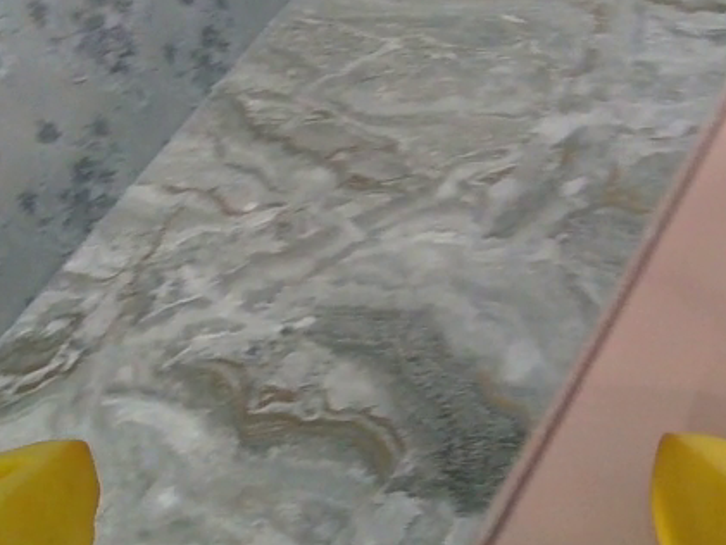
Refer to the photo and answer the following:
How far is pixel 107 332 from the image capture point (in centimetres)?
24.7

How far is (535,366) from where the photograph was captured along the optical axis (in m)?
0.209

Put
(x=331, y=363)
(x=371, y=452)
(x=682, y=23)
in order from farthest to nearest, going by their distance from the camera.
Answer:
(x=682, y=23), (x=331, y=363), (x=371, y=452)

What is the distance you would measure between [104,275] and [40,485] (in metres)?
0.195

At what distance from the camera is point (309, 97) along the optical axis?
309 mm

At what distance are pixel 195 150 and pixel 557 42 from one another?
0.563 feet

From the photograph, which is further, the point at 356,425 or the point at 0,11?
the point at 0,11

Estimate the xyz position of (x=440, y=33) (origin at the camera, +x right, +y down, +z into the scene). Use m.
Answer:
(0.038, -0.116, 0.321)

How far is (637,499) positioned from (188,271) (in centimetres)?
19.0

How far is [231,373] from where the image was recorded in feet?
0.747

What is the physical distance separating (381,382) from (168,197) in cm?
13.1

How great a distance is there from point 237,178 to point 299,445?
12.4cm

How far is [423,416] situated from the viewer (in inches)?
8.12

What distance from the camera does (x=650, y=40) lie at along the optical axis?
0.290 meters

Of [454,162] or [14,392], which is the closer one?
[14,392]

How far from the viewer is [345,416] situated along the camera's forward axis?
0.211 m

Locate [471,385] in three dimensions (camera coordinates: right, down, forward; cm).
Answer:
(3.3, 3.4, 21.0)

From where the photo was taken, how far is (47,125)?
1.014 feet

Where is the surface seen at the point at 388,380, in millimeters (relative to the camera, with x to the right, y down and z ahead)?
(8, 34, 215)

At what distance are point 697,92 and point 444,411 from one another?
0.169 metres

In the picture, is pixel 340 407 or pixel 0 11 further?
pixel 0 11

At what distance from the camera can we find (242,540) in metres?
0.194

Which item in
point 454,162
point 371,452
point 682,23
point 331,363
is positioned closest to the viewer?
point 371,452
